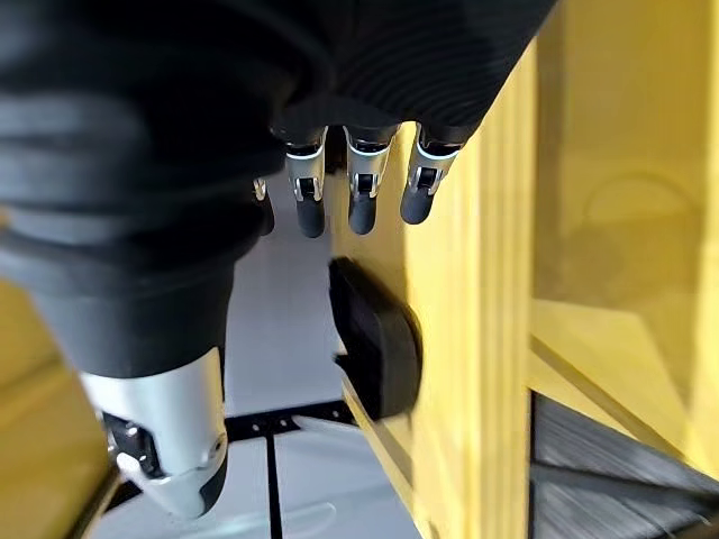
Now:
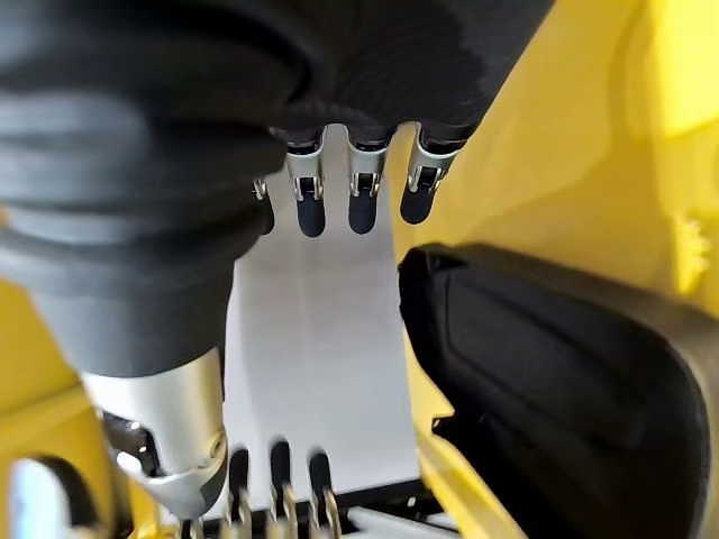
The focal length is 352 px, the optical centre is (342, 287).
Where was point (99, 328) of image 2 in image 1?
on the gripper
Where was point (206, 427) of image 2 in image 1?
on the gripper
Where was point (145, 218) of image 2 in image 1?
on the gripper
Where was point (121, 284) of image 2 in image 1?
on the gripper
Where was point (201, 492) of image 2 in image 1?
on the gripper
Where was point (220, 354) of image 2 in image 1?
on the gripper
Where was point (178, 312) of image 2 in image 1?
on the gripper
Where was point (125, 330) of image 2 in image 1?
on the gripper
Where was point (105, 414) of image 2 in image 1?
on the gripper
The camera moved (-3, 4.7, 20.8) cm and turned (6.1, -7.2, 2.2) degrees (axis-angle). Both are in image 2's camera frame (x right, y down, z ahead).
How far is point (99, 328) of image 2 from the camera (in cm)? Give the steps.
Same point in image 1: it moves with the camera, so can't triangulate
Estimated depth: about 6.4 cm
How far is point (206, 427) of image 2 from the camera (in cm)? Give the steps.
Same point in image 1: it moves with the camera, so can't triangulate
Estimated depth: about 8.7 cm
